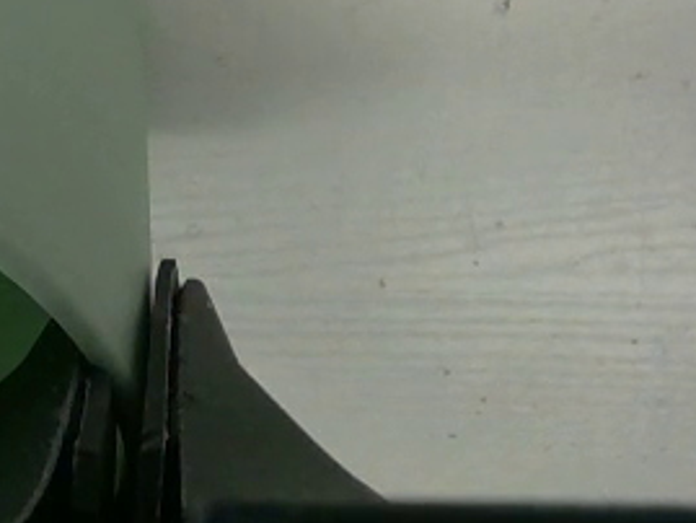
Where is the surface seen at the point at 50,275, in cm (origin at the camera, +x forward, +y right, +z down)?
(10.7, -3.2, 0.2)

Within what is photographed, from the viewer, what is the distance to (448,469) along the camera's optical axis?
0.887ft

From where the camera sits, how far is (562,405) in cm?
26.4

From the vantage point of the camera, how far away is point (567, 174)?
0.243 metres

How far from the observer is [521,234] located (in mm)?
248

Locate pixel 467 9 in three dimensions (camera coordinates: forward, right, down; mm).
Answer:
(230, 26, -57)

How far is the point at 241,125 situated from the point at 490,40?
0.060m

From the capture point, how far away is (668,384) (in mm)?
261

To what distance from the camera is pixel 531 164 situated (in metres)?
0.242

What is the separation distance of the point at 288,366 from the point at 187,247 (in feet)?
0.132

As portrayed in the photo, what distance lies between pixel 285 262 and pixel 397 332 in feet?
0.107

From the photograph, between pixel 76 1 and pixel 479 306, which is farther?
pixel 479 306

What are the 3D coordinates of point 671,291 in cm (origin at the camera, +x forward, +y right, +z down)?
(25.3, 7.5, 0.6)

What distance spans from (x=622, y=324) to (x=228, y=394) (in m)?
0.171

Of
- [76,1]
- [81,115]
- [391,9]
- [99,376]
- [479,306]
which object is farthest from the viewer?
[479,306]

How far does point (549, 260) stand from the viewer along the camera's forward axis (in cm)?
25.0

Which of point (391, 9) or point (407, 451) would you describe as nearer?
point (391, 9)

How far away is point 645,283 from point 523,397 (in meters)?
0.040

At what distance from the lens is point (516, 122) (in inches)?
9.40

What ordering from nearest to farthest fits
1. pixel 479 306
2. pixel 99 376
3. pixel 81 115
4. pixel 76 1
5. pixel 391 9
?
pixel 99 376, pixel 81 115, pixel 76 1, pixel 391 9, pixel 479 306

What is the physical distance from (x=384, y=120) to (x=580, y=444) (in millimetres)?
96

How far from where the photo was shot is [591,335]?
25.7cm

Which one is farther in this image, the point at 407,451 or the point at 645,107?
the point at 407,451
